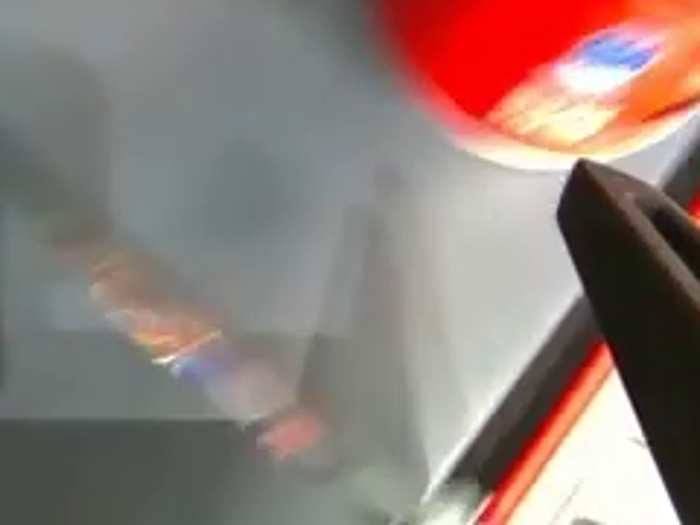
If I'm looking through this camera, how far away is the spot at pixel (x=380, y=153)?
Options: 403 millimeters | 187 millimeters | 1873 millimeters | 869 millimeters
187 millimeters
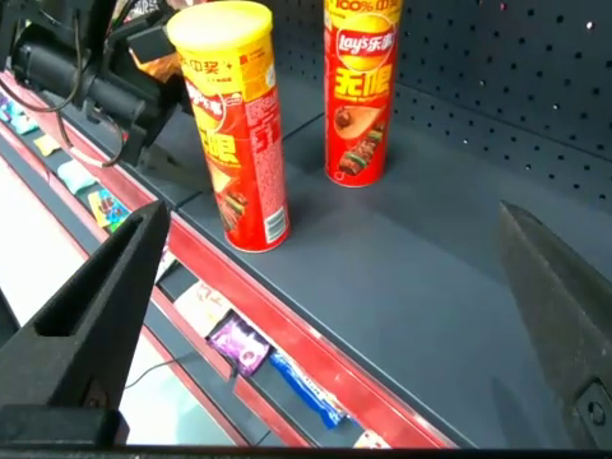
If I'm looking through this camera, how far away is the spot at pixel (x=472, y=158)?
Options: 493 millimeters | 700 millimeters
493 millimeters
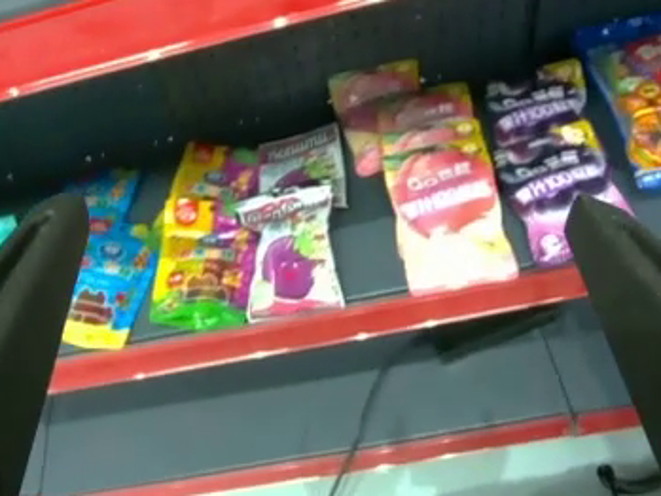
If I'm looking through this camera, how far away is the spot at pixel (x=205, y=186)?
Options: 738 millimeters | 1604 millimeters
738 millimeters
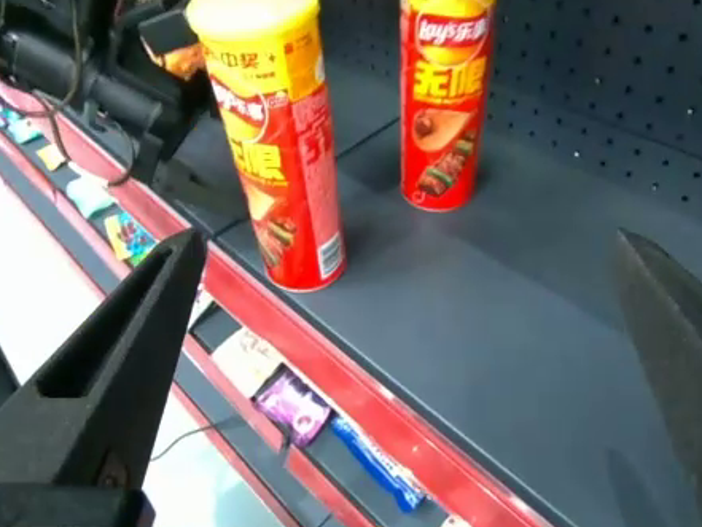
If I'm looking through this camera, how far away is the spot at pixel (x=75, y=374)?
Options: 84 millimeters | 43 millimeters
84 millimeters
